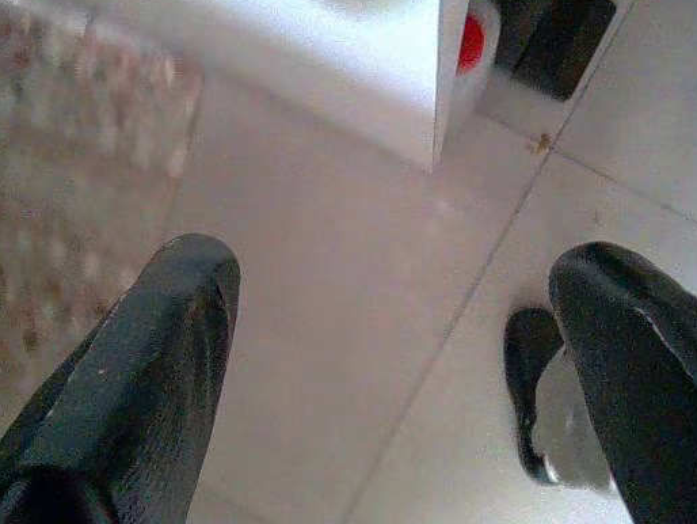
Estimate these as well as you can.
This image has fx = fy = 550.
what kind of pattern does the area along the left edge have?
blurry, mottled patches
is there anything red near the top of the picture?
yes, there's a round red spot near the top.
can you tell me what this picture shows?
two dark gripper fingers over a pale tiled floor, with a white panel at the top, a mottled rug-like area on the left and a black and white item partly behind the right finger.
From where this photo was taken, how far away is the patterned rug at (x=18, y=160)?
The patterned rug at (x=18, y=160) appears at a camera distance of 73.3 cm.
